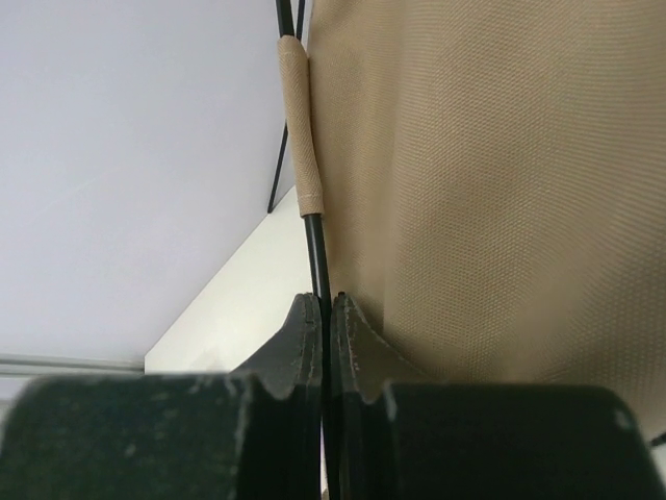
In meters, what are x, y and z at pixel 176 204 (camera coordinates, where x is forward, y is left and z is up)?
(0.558, 0.217, 0.070)

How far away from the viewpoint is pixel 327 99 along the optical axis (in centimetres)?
15.5

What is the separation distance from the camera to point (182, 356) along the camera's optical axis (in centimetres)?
70.0

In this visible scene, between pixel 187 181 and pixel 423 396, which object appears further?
pixel 187 181

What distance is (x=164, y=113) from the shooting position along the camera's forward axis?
0.45m

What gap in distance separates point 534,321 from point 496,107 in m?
0.05

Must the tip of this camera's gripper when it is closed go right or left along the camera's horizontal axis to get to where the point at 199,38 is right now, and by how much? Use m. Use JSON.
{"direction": "left", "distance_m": 0.134}

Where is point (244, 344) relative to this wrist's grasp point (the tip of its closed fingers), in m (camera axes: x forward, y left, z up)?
(0.416, 0.124, -0.106)

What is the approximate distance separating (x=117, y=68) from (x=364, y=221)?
39.1 centimetres

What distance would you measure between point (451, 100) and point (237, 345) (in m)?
0.53

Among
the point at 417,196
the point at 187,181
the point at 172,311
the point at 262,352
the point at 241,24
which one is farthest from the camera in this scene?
the point at 172,311

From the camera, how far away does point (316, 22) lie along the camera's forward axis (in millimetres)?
155

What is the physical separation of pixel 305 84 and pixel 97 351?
79.5 centimetres

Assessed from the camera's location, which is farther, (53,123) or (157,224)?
(157,224)

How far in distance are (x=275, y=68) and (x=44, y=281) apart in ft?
1.51

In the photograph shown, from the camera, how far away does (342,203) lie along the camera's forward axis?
0.487 feet

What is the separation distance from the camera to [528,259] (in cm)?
10.1

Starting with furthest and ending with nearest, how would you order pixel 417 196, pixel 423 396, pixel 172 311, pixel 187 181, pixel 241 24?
pixel 172 311 > pixel 187 181 > pixel 241 24 > pixel 417 196 > pixel 423 396

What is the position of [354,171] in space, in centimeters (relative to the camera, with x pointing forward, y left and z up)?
(14.6, -0.7, 3.0)

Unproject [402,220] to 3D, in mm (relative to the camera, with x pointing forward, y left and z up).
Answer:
(118, -20, 10)

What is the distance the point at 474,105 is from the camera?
0.10m

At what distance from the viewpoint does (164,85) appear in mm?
431

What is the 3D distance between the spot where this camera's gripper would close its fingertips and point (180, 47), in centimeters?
37.5

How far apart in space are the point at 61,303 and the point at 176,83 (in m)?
0.43

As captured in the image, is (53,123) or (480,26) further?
(53,123)

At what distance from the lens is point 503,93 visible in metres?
0.10

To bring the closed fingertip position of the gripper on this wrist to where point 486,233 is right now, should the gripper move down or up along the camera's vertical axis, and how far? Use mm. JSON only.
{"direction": "up", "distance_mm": 23}
